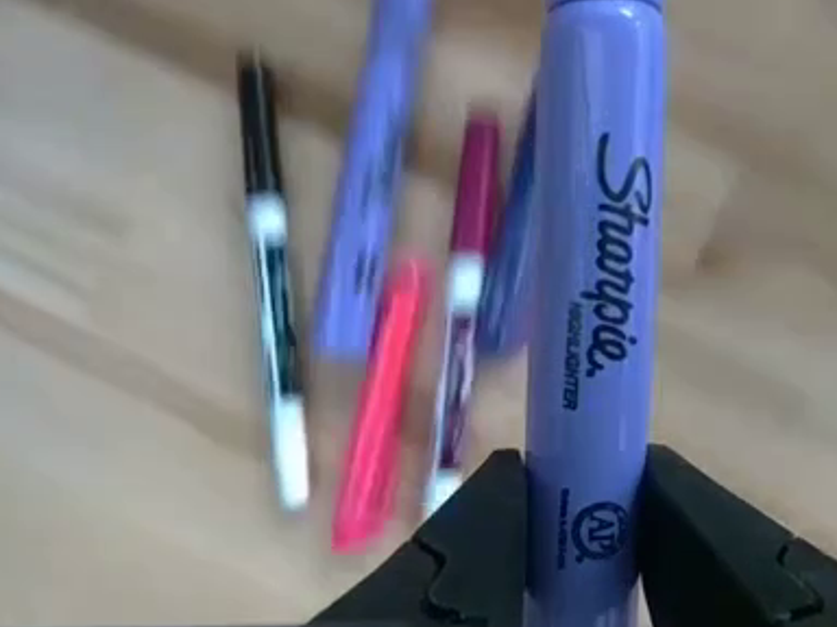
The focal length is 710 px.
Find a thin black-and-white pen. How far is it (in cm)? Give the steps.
Position in the image: (267, 205)
Endpoints: (252, 53), (293, 510)
Apparent size = √((293 − 252)² + (510 − 53)²) = 459 px
Actual size ≈ 14.2 cm
Depth = focal length × actual size ÷ apparent size = 710 × 14.2 ÷ 459 = 22.0 cm
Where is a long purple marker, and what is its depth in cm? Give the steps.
Position in the image: (600, 103)
Endpoints: (533, 325), (652, 328)
Apparent size = √((652 − 533)² + (328 − 325)²) = 119 px
Actual size ≈ 1.5 cm
Depth = focal length × actual size ÷ apparent size = 710 × 1.5 ÷ 119 = 8.9 cm
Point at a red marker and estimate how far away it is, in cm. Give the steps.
Position in the image: (371, 453)
Endpoints: (357, 548), (411, 259)
Apparent size = √((411 − 357)² + (548 − 259)²) = 294 px
Actual size ≈ 8.6 cm
Depth = focal length × actual size ÷ apparent size = 710 × 8.6 ÷ 294 = 20.8 cm
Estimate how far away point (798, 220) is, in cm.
20.8
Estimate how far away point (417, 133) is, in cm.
21.8
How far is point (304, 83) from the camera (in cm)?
22.2
